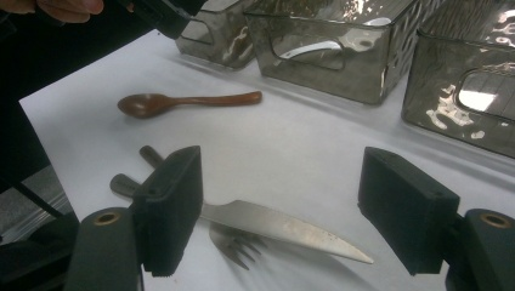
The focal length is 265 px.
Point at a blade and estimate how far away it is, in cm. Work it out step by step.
Location: (286, 226)
Endpoints: (286, 241), (293, 216)
Apparent size = sqrt((293 - 286)**2 + (241 - 216)**2) = 26 px
Real size ~ 1.7 cm
Distance = focal length * real size / apparent size = 265 * 1.7 / 26 = 17.3 cm
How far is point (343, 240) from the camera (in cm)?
15.0
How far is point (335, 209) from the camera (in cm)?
18.6
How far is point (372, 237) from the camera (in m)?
0.168
